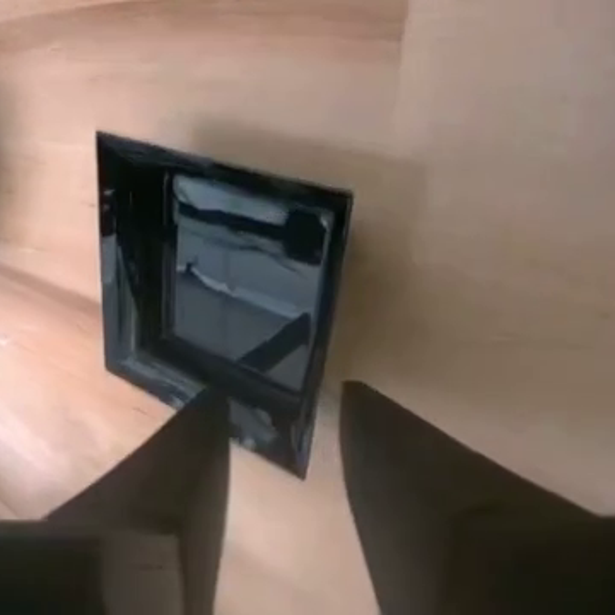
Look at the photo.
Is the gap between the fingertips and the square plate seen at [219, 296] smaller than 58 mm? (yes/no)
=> yes
